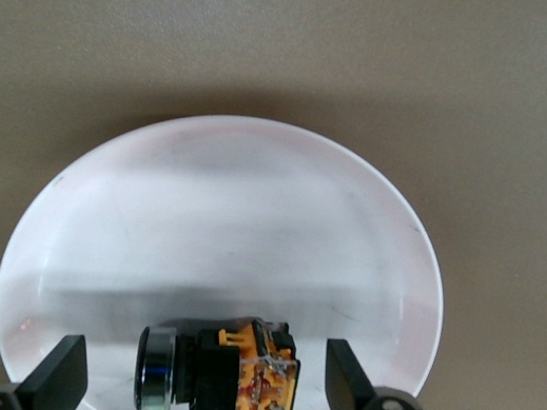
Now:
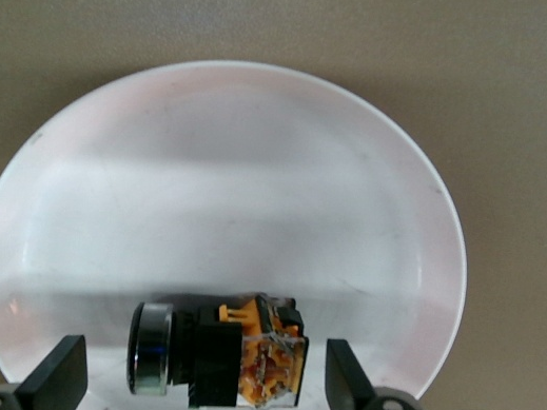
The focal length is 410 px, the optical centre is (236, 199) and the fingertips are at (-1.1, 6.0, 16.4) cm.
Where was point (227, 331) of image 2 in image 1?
[225, 354]
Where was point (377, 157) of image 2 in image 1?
[362, 197]
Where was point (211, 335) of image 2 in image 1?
[211, 358]
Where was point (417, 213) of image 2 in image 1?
[398, 246]
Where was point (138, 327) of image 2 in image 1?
[145, 350]
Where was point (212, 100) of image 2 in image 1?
[214, 145]
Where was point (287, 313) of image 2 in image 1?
[280, 337]
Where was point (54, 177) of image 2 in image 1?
[70, 211]
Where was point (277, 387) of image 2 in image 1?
[271, 406]
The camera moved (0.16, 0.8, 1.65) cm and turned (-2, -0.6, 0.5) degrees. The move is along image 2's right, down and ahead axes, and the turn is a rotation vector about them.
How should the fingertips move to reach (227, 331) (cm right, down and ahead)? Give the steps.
In image 1: (225, 354)
Lens distortion: small
With the camera's turn undone = (225, 354) rotated by (2, 0.6, -0.5) degrees = (231, 338)
Parallax in y = 338 − 331 = 7 px, too small to triangulate
Depth ≈ 15.2 cm
Right of the camera = (x − centre x) × depth / focal length = (227 − 236) × 15.2 / 410 = -0.3 cm
Down from the camera = (y − centre y) × depth / focal length = (331 − 199) × 15.2 / 410 = 4.9 cm
Offset = (right, down, depth) − fingertips = (-0.3, 4.9, 15.2) − (-1.1, 6.0, 16.4) = (0.8, -1.1, -1.2) cm
Between the fingers? maybe
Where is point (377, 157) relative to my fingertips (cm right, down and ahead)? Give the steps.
In image 1: (362, 197)
Lens distortion: small
With the camera's turn undone = (362, 197) rotated by (2, 0.6, -0.5) degrees = (367, 182)
Parallax in y = 182 − 157 = 25 px
Pixels from centre = 182 − 199 = -17 px
Depth = (focal length × move down − pixels from centre × move ahead) / parallax = (410 × 0.8 − (-17) × 1.65) / 25 = (328 − (-28.05)) / 25 = 356.05 / 25 = 14.2 cm
Right of the camera = (x − centre x) × depth / focal length = (377 − 236) × 14.2 / 410 = 4.9 cm
Down from the camera = (y − centre y) × depth / focal length = (157 − 199) × 14.2 / 410 = -1.5 cm
Offset = (right, down, depth) − fingertips = (4.9, -1.5, 14.2) − (-1.1, 6.0, 16.4) = (6.0, -7.5, -2.2) cm
Between the fingers? no
